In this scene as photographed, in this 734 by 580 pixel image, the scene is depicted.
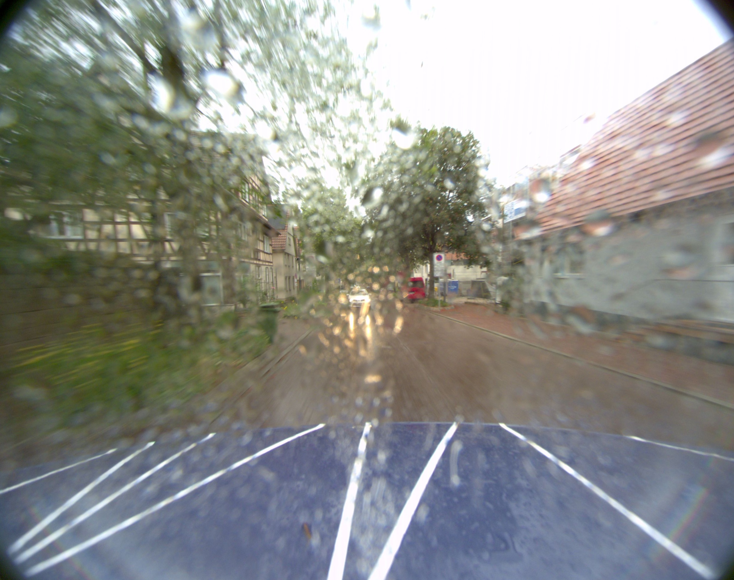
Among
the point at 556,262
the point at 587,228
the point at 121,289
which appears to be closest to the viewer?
the point at 121,289

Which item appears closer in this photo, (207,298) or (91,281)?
(91,281)

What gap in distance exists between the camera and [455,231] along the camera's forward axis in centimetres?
1468

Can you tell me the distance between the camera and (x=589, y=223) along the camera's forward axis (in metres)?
7.38

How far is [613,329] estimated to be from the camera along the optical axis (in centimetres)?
673

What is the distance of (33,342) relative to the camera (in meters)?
4.45

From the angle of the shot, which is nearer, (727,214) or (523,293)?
(727,214)

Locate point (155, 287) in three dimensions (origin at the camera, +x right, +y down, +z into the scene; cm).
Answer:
(-530, -5, 657)

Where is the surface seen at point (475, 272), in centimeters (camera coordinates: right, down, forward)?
(1553, -242, 3692)

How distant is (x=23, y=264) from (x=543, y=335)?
11.8 meters

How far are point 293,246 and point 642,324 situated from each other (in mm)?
29366

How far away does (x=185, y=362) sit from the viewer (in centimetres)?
428

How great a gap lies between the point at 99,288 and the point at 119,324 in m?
0.89

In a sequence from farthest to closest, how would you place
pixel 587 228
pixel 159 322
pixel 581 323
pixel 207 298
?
pixel 207 298 > pixel 581 323 > pixel 587 228 > pixel 159 322

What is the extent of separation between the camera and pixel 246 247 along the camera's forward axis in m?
15.3

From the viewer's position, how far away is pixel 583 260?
7719 mm

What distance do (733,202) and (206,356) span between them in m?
9.47

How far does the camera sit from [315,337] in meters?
9.01

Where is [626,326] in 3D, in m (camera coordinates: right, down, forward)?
(6.46, 0.91, 6.41)

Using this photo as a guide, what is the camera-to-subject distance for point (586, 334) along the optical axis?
755cm

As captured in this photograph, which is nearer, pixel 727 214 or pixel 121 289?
pixel 727 214

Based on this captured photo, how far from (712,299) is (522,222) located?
22591mm

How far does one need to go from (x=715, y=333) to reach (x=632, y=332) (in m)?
2.16
